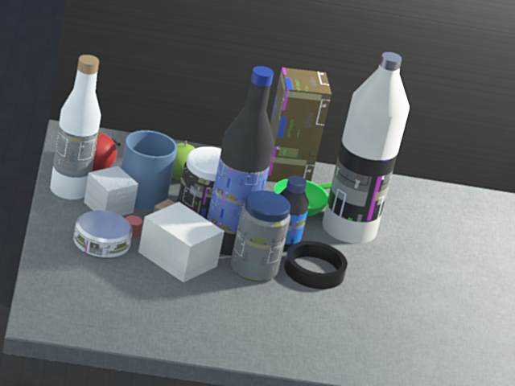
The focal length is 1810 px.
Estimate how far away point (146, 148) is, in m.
2.85
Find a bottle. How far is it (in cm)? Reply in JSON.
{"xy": [243, 159], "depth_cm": 266.7}
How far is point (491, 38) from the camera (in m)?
3.30
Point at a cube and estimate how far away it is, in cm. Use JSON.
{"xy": [111, 191], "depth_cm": 275.0}
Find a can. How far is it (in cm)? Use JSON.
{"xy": [103, 234], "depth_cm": 267.8}
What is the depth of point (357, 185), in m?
2.79
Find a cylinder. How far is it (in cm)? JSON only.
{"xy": [135, 225], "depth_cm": 273.7}
